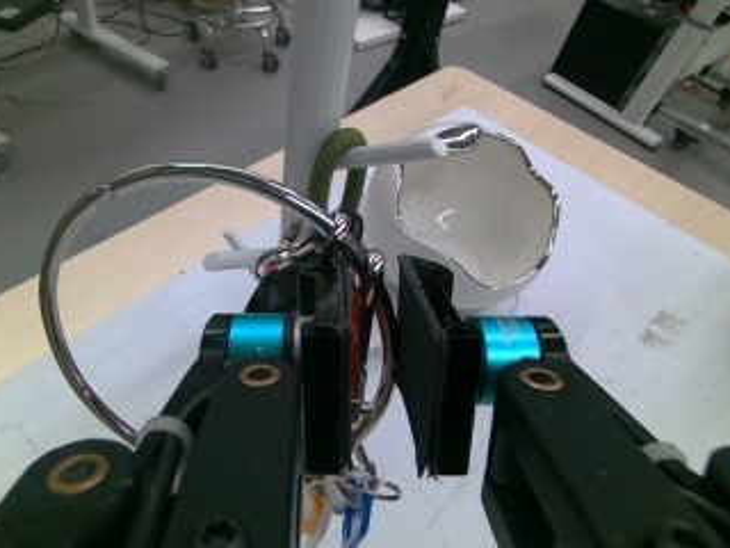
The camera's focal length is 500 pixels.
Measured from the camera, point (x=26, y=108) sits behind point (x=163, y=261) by 101.4 cm.
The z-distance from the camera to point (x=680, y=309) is 44.3 cm.
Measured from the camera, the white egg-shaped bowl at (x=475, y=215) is 39.2 cm away.
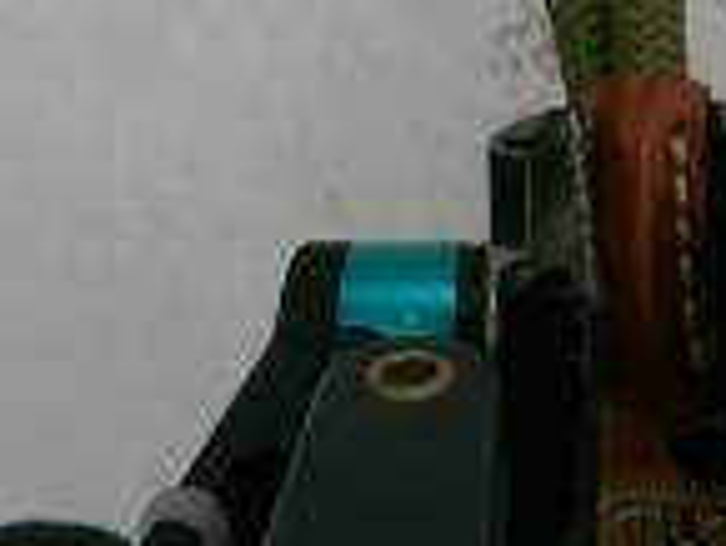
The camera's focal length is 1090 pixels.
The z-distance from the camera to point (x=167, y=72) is 18.9 cm.
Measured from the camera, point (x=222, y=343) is 17.8 cm away.
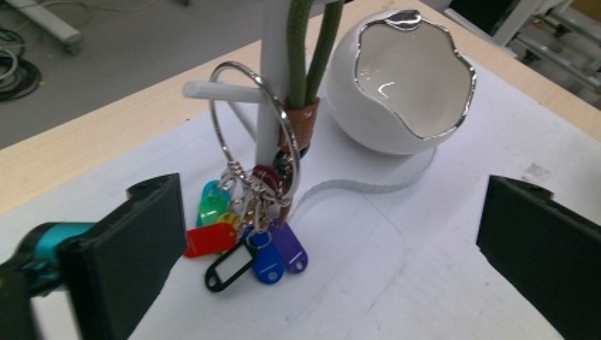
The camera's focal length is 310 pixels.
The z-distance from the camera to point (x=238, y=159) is 29.4 cm.
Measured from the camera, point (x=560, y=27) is 201.7 cm away.
